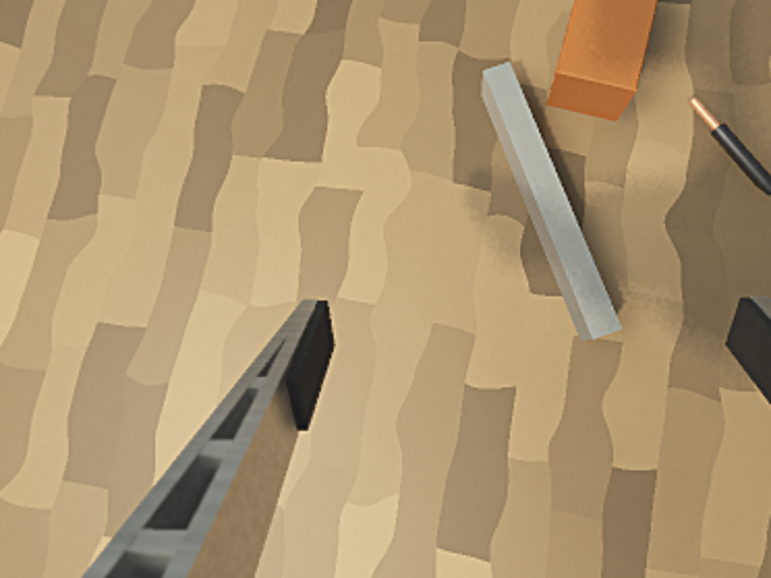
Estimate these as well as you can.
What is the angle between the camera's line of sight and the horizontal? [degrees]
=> 79
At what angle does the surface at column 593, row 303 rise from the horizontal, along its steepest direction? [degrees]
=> 1
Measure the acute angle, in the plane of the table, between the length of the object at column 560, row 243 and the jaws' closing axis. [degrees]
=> 71
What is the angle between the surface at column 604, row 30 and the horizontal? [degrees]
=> 0
